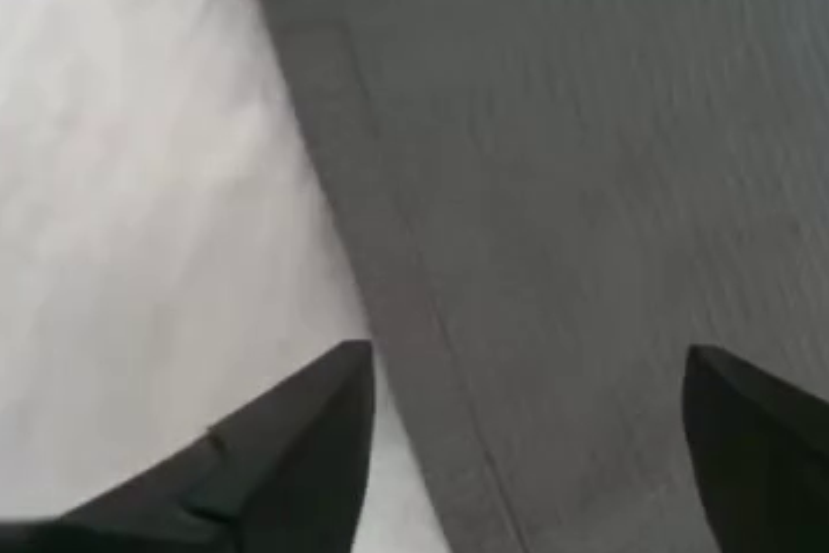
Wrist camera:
Where's the hem seen at (414, 354) relative to the claw, left or right? Format: JSON
=> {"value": "left"}
Along the approach axis only, how far from the fingertips to the hem seen at (414, 354) (millimetres)? Format: JSON
=> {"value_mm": 41}
